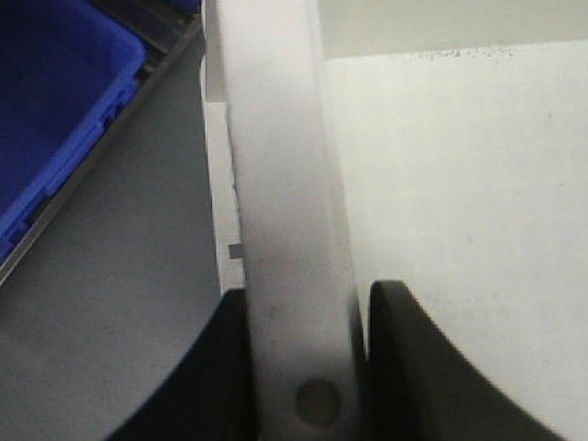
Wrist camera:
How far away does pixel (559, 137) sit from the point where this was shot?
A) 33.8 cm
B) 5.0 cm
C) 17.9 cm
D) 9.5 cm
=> A
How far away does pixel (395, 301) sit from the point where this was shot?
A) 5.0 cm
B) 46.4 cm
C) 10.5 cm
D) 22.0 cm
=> C
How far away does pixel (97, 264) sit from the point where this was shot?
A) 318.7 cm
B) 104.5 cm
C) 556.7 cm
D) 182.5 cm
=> B
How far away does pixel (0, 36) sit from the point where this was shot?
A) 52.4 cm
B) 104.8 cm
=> B
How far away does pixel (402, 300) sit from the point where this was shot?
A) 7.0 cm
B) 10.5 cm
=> B
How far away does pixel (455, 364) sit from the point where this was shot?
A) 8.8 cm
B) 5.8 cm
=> A
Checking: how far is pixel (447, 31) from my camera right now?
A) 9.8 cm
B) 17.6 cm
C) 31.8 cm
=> C
